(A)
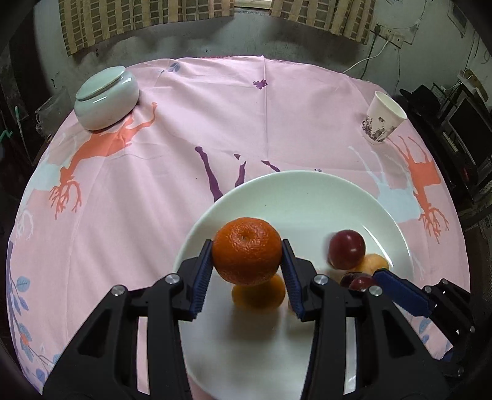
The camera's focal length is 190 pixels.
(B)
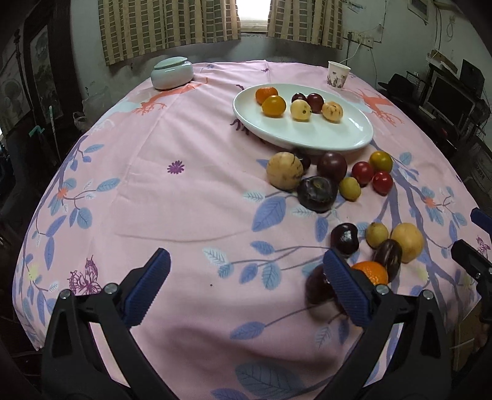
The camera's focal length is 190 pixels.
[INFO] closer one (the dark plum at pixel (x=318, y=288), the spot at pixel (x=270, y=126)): the dark plum at pixel (x=318, y=288)
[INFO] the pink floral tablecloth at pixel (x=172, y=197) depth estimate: 21.2 cm
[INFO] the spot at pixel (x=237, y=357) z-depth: 10.1 cm
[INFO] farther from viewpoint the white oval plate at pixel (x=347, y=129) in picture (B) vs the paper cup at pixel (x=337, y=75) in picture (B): the paper cup
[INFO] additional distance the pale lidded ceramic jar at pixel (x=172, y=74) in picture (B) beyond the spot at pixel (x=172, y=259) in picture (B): 27.6 cm
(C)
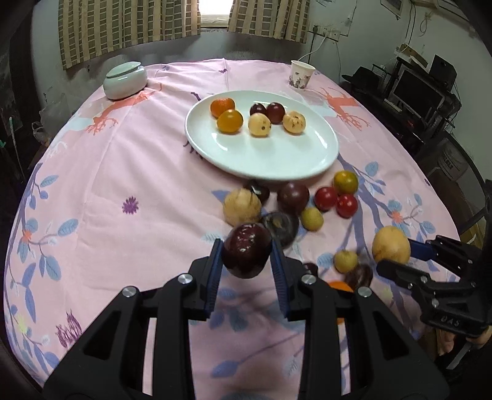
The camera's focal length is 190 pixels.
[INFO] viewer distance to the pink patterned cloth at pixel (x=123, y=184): 22.8 cm
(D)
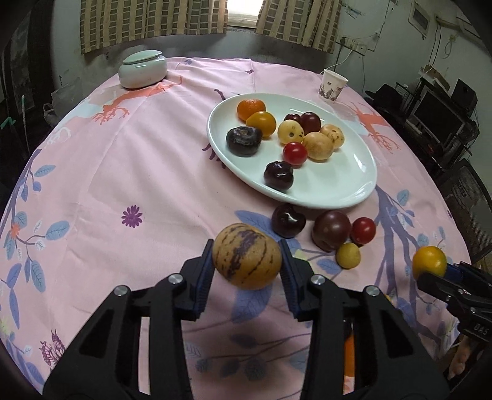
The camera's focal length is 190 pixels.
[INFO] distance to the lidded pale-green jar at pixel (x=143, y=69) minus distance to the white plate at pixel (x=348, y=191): 10.8 cm
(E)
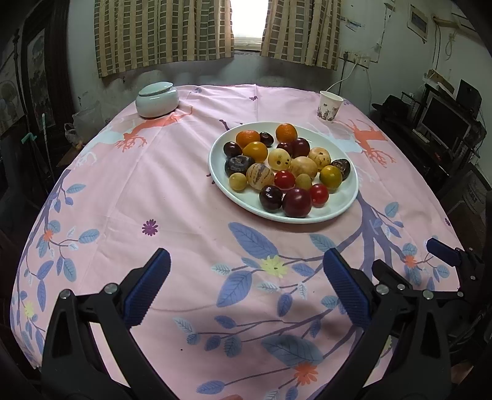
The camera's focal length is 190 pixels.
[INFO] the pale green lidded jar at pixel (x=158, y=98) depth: 44.0 cm
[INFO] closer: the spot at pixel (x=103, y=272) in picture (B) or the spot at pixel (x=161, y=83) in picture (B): the spot at pixel (x=103, y=272) in picture (B)
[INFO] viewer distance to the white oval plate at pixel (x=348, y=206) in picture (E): 23.6 cm
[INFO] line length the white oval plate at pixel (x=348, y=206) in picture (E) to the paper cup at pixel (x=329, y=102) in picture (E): 35.1 cm
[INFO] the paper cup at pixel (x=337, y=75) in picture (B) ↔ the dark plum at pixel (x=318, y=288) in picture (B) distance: 56.2 cm
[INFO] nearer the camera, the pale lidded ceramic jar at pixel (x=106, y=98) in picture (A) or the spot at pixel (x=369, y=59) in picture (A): the pale lidded ceramic jar at pixel (x=106, y=98) in picture (A)
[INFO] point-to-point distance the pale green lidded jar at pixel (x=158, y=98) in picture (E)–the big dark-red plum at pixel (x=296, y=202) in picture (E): 46.7 cm
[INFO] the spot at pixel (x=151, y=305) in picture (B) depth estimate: 13.1 cm
